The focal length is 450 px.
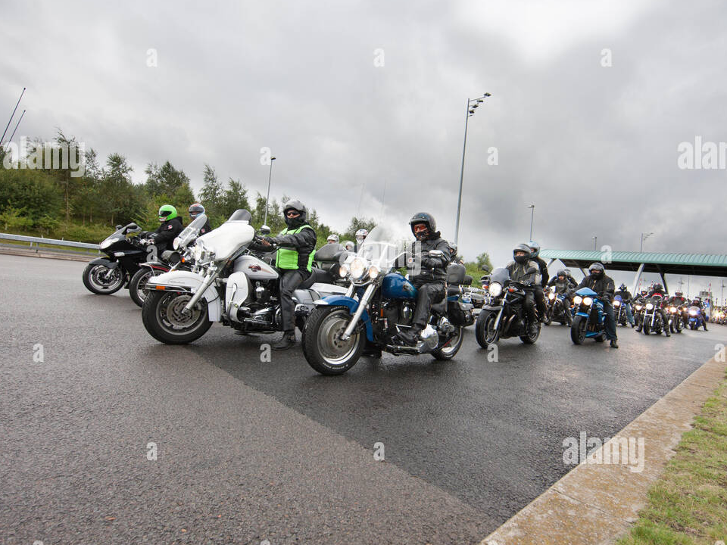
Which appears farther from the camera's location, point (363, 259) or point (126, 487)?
point (363, 259)

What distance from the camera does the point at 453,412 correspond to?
4.02 metres

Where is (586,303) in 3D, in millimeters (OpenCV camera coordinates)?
(5228, 750, 10196)

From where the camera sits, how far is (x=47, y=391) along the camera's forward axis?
3.56 m

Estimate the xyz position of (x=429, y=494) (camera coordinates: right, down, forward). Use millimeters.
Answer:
(369, 1247, 2427)

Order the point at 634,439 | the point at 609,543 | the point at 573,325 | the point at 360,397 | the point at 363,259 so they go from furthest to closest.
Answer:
the point at 573,325, the point at 363,259, the point at 360,397, the point at 634,439, the point at 609,543

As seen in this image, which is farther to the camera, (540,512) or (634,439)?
(634,439)

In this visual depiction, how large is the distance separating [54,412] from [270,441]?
154cm

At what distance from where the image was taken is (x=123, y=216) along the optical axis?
42.2m

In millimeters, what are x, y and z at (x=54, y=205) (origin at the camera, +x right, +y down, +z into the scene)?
(-22683, -4842, 33896)

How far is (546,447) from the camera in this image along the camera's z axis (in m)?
3.29

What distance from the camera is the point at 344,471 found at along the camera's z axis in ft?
8.62

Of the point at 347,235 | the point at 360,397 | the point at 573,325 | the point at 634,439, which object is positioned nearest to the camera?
the point at 634,439

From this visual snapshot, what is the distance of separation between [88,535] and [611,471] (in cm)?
285

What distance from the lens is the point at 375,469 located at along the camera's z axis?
2694mm

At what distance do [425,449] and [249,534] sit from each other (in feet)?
4.96

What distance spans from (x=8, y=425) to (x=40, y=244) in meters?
25.5

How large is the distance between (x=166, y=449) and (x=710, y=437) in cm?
402

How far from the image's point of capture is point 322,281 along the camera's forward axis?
8.08 meters

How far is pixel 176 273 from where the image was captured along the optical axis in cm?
571

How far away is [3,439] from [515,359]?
654cm

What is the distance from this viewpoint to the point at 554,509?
2221 millimetres

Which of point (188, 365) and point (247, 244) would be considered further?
point (247, 244)
